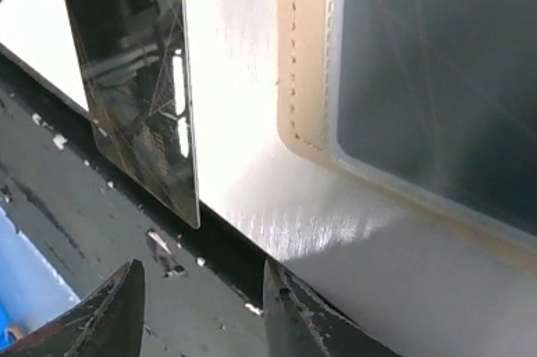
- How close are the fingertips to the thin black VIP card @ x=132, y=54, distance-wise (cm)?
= 6.0
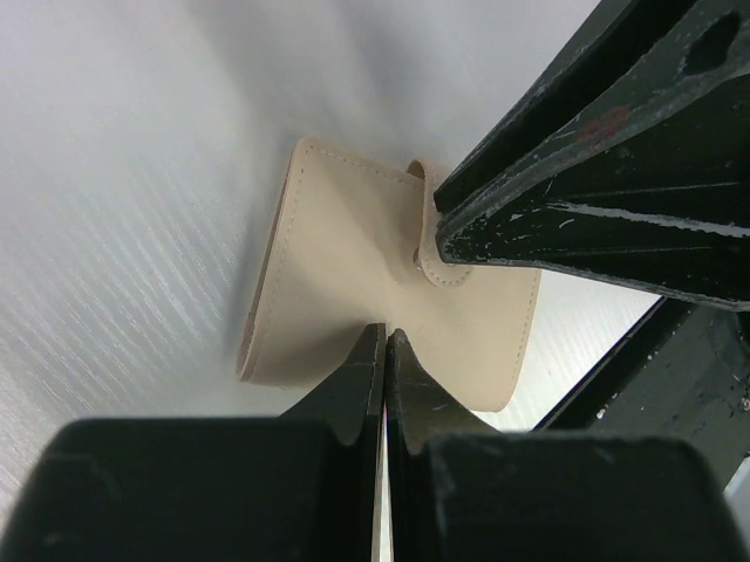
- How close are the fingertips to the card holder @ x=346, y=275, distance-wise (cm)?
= 2.5
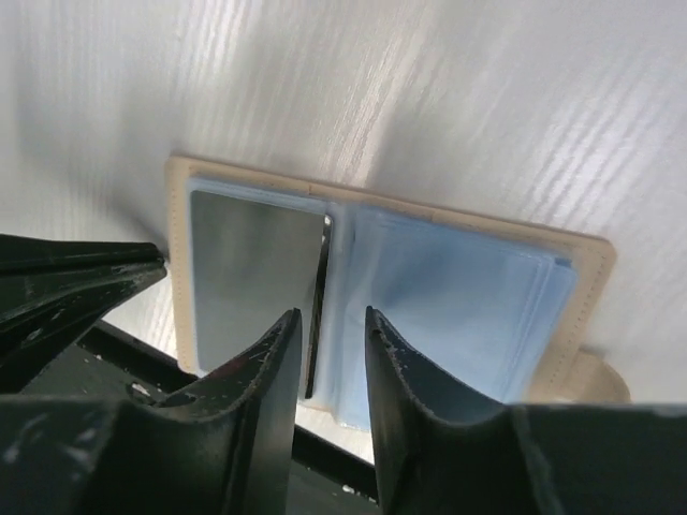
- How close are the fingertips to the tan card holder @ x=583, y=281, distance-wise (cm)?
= 8.4
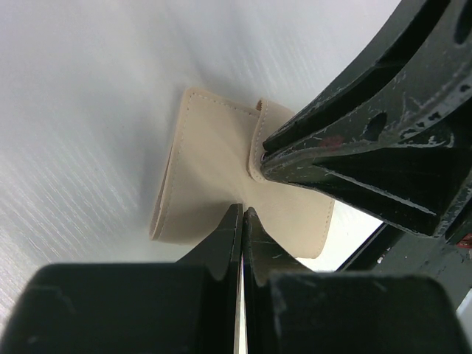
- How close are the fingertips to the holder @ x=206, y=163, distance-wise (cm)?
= 3.2
